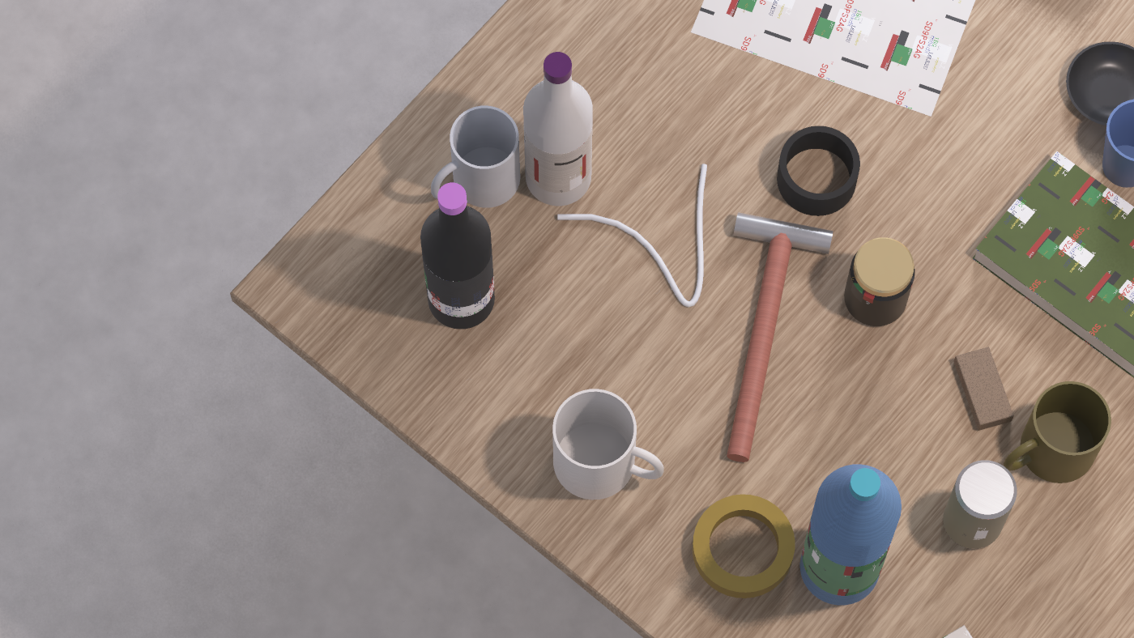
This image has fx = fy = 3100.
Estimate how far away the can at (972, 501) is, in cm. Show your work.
True size ≈ 6.5 cm
Endpoints: (951, 493), (1008, 516)
Apparent size = sqrt((1008 - 951)^2 + (516 - 493)^2) = 61 px
Distance = focal length * true size / apparent size = 3100 * 6.5 / 61 = 330.3 cm
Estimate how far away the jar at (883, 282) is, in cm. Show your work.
True size ≈ 6.9 cm
Endpoints: (849, 273), (909, 290)
Apparent size = sqrt((909 - 849)^2 + (290 - 273)^2) = 62 px
Distance = focal length * true size / apparent size = 3100 * 6.9 / 62 = 345.0 cm
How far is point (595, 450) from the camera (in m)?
3.440
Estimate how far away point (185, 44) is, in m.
4.595
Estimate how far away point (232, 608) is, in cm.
429.6
